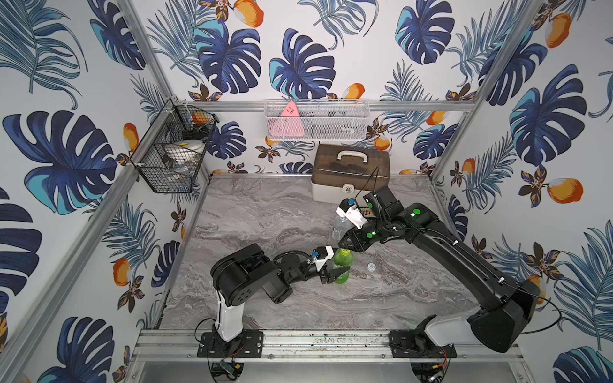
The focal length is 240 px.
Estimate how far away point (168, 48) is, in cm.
80.5
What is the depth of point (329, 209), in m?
1.11
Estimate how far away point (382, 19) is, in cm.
74.7
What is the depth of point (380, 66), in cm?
85.8
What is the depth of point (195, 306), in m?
0.84
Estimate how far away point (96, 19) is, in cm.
62.7
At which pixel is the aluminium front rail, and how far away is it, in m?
(327, 344), 0.772 m
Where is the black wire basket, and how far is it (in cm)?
(169, 158), 84.1 cm
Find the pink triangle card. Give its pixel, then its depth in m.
(289, 124), 0.914 m
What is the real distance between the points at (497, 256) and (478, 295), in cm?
48.0
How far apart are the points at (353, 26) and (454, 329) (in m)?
0.90
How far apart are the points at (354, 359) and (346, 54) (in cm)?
100.4
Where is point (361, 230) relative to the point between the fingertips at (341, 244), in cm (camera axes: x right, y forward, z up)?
4.5, -8.6, 5.3
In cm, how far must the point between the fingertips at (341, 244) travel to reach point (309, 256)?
11.1
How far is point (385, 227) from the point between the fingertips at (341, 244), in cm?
20.8
